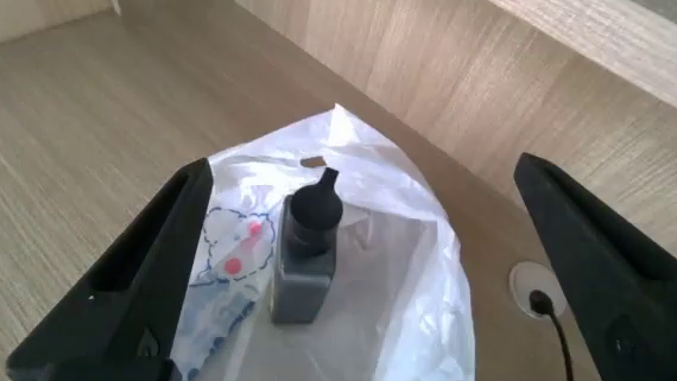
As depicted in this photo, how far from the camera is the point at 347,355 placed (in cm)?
29.2

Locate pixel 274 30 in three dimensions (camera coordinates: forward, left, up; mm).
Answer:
(522, 86, 217)

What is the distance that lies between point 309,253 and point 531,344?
24.2cm

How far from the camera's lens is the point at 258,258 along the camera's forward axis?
33.3cm

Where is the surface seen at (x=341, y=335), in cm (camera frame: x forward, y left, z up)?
(30.2, -0.2, -11.3)

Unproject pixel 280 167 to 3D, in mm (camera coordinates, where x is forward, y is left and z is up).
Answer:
(299, 44, 17)

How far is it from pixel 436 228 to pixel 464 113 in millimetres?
195

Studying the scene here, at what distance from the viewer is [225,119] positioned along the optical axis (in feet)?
1.38

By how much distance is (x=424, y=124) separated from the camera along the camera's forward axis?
0.45 metres

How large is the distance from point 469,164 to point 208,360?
1.089ft

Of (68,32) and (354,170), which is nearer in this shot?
(354,170)

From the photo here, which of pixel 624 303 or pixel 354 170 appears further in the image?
pixel 354 170

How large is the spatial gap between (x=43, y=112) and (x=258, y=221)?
0.830ft

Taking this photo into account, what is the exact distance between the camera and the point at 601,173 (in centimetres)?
35.7

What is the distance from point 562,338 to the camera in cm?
35.2

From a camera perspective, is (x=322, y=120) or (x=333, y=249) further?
(x=322, y=120)

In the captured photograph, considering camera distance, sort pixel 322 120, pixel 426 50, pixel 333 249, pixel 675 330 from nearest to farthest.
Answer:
1. pixel 675 330
2. pixel 333 249
3. pixel 322 120
4. pixel 426 50

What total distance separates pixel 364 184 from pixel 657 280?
0.21m

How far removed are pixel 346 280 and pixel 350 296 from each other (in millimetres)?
14

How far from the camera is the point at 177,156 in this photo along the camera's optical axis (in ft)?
1.25

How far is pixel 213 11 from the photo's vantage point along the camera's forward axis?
0.52 meters

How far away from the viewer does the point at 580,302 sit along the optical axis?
93mm

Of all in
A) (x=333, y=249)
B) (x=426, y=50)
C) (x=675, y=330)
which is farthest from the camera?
(x=426, y=50)
